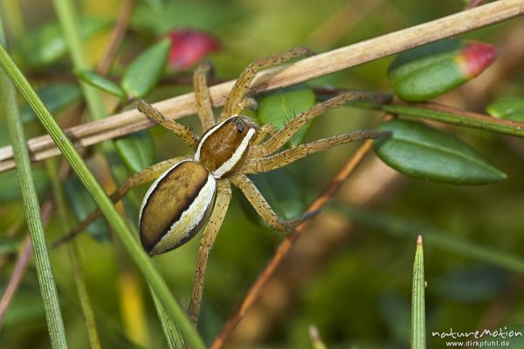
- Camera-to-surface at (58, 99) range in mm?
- 111 millimetres
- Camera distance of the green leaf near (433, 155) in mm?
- 95 millimetres
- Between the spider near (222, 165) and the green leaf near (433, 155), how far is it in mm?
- 24 millimetres
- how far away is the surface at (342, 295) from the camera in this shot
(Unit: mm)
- 123 millimetres
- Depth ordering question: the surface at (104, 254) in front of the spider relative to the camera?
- nope
